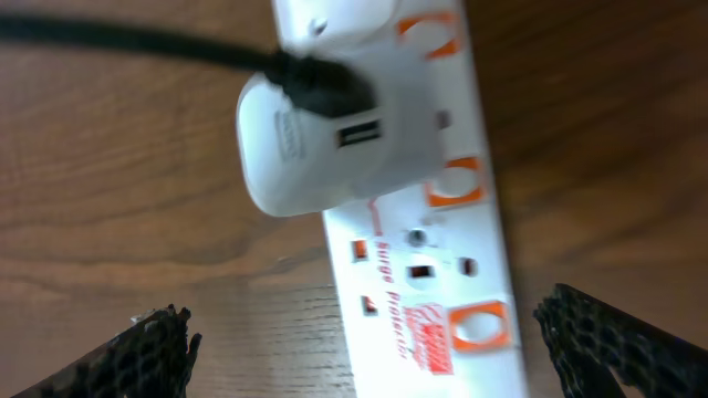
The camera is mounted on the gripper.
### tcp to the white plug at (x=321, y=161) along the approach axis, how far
approximately 0.031 metres

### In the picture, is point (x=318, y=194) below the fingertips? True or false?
false

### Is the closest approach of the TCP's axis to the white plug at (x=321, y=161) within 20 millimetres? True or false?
false

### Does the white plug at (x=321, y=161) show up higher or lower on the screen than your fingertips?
higher

